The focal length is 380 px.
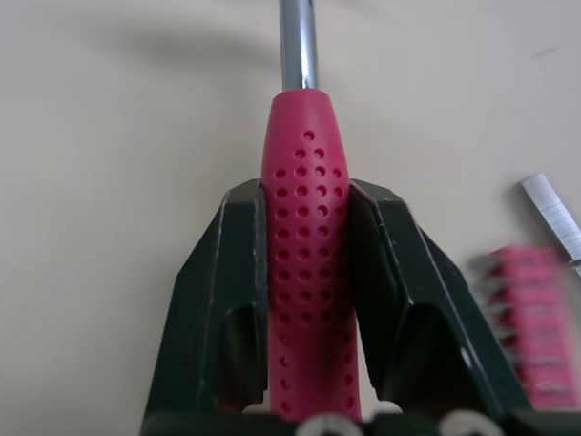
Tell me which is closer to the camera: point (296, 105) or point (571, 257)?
point (296, 105)

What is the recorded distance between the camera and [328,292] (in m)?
0.079

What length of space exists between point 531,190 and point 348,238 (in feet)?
0.407

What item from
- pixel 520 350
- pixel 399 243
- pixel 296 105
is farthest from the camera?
pixel 520 350

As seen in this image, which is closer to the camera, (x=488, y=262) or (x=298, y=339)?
(x=298, y=339)

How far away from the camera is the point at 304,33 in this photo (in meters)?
0.095

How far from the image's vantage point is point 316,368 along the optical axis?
0.080 m

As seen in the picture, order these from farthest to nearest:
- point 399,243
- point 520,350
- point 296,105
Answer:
point 520,350, point 296,105, point 399,243

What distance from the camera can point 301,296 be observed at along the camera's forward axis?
0.079 meters

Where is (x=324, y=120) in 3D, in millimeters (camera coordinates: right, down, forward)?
(8, -23, 87)

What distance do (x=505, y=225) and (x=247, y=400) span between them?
134mm

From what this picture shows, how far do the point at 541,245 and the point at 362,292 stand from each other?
118 millimetres

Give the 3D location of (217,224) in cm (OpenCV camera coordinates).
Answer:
(-1.3, 0.1, 6.8)

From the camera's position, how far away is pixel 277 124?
0.288ft

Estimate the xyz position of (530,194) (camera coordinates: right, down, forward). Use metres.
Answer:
(0.104, -0.010, 0.161)

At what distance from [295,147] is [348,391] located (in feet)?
0.180

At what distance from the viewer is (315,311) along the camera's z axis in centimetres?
7.9

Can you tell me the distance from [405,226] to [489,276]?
0.099 m

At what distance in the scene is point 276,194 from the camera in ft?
0.268

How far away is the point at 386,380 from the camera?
2.60 inches

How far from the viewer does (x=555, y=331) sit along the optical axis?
133 mm

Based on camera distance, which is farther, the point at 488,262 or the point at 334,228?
the point at 488,262
